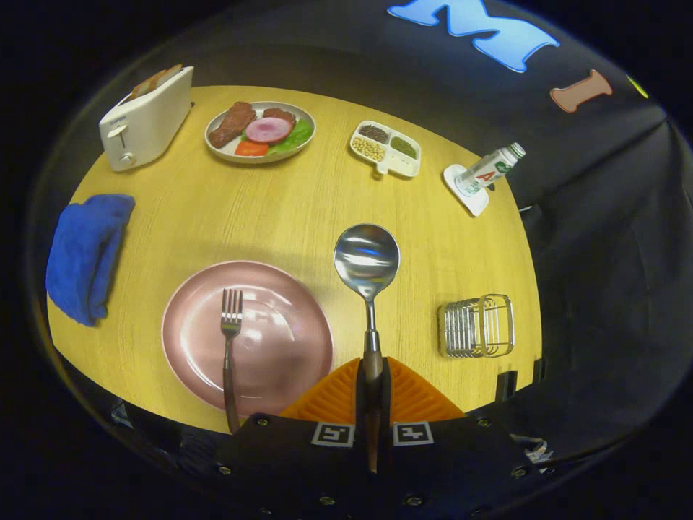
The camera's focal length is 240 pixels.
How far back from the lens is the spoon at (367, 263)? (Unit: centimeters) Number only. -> 15.1
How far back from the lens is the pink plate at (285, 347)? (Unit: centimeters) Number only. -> 25.4
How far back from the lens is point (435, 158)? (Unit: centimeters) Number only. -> 52.4
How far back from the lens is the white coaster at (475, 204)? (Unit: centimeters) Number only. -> 49.4
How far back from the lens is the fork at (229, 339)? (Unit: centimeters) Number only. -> 23.2
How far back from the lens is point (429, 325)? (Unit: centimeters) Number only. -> 33.7
